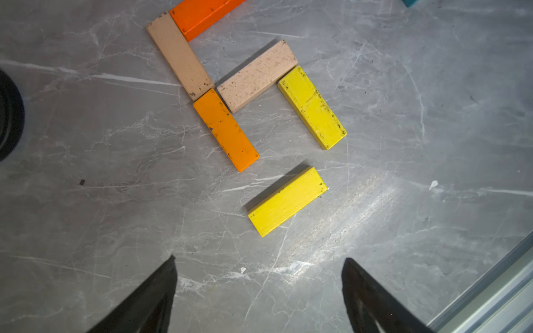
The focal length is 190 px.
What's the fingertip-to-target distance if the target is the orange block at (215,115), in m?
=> 0.155 m in a straight line.
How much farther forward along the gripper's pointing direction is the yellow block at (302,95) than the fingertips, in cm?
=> I'd say 15.2 cm.
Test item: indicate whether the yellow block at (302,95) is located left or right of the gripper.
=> Pretty sure it's right.
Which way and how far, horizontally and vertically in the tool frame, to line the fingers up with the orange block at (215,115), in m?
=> The alignment correction needed for the orange block at (215,115) in the gripper's frame is 0.049 m to the left and 0.041 m up.
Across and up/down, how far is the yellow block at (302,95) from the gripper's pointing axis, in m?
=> You'd move 0.046 m to the right and 0.059 m up.
